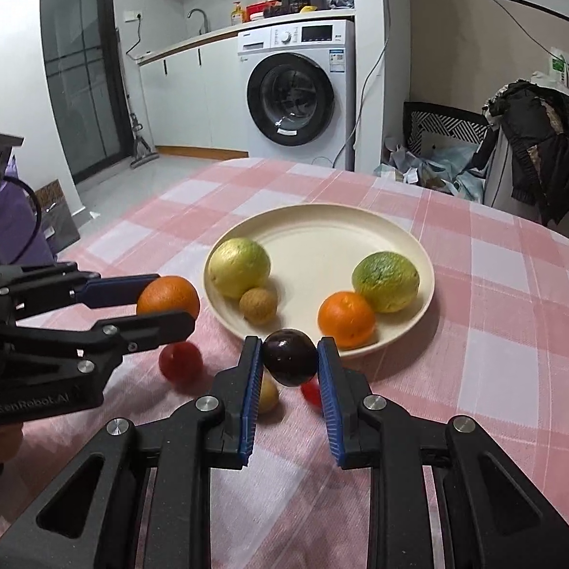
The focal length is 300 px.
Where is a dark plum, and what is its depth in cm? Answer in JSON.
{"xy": [290, 357], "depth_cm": 11.3}
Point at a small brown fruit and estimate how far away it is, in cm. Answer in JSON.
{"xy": [258, 306], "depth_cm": 22.1}
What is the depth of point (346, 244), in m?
0.308
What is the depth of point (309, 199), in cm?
41.2
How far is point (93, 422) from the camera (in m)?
0.168
